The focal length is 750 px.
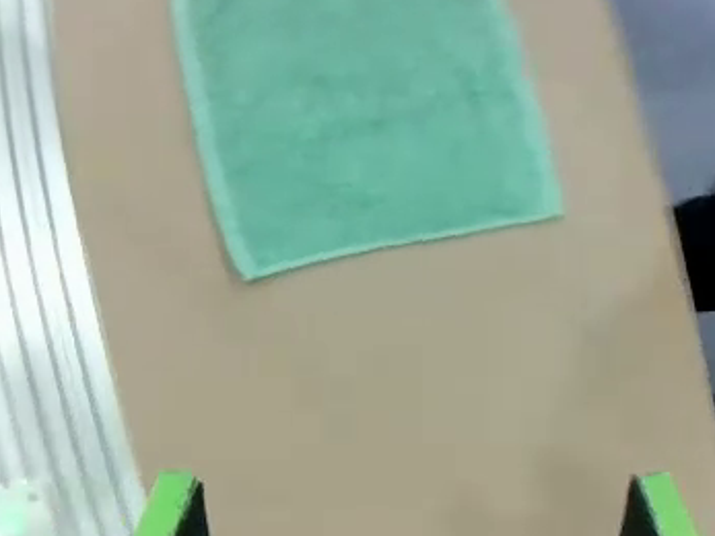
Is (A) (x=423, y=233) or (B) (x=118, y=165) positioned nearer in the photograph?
(B) (x=118, y=165)

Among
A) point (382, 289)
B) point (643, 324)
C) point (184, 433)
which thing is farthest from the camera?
point (643, 324)

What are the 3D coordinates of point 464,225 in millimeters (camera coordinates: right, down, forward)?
(103, -41, 717)

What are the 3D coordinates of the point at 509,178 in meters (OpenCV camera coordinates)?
(0.152, -0.090, 0.735)

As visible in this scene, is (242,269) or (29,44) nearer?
(242,269)

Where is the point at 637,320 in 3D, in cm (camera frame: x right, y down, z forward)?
(29.5, 5.4, 75.0)

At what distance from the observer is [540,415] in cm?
71.1

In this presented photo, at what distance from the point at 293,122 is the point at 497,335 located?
28.1cm

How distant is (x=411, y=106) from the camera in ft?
2.37

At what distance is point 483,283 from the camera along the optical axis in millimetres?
715

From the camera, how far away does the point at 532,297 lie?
28.54 inches

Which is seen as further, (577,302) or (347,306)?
(577,302)

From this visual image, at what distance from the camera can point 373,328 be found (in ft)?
2.25

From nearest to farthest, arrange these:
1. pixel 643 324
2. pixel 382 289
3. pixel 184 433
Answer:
pixel 184 433 < pixel 382 289 < pixel 643 324

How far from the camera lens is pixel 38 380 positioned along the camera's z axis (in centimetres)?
74.1

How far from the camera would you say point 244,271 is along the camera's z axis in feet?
2.18

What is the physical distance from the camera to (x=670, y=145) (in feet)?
6.06

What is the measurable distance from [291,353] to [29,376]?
301 mm

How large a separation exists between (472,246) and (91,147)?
37.1 cm

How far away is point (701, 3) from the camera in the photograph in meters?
1.96

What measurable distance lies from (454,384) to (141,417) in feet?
0.95

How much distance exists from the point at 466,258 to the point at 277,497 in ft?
0.94

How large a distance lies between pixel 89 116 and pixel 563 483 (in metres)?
0.58
